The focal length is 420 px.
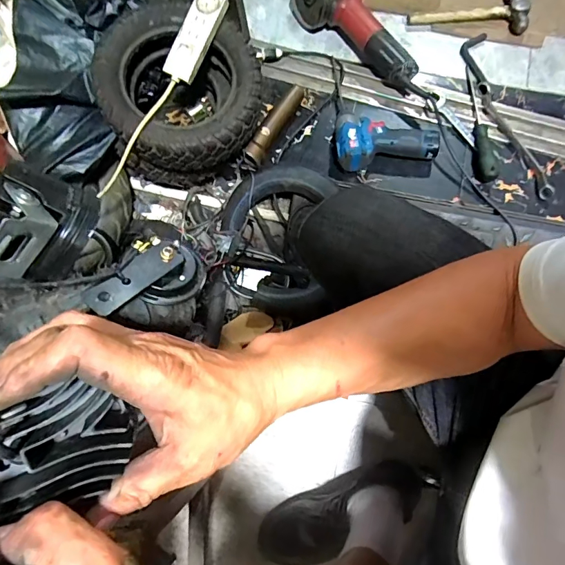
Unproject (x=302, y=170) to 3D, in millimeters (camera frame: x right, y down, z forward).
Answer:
(40, -204, 758)

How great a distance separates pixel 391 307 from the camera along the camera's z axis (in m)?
0.336

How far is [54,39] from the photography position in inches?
27.48

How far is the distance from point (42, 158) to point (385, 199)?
1.936 feet

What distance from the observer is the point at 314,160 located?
78.7 cm

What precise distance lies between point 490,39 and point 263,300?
0.698 metres

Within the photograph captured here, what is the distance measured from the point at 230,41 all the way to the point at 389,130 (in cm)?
31.2

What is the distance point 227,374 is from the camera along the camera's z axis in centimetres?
26.5

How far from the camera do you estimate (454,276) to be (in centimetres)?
34.9

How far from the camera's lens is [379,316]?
0.331 m

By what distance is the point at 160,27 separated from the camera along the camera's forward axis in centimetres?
68.2

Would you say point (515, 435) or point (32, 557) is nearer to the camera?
point (32, 557)

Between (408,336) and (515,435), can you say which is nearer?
(408,336)

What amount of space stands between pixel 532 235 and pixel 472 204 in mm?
123

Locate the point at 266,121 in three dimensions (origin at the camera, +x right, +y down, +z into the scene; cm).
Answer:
(-2.7, -30.5, 79.5)

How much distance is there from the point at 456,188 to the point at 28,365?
746 mm

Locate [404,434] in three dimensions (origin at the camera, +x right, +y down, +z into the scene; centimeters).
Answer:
(22.6, 27.9, 75.3)

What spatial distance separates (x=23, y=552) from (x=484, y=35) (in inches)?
40.76

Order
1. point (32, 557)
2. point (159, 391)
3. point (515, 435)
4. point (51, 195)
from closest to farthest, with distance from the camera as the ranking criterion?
point (32, 557) < point (159, 391) < point (51, 195) < point (515, 435)

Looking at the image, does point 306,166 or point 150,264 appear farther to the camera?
point 306,166

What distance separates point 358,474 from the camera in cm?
72.5

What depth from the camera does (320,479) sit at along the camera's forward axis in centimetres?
75.6

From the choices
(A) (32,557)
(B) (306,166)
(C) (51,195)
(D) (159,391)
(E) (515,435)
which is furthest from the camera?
(B) (306,166)
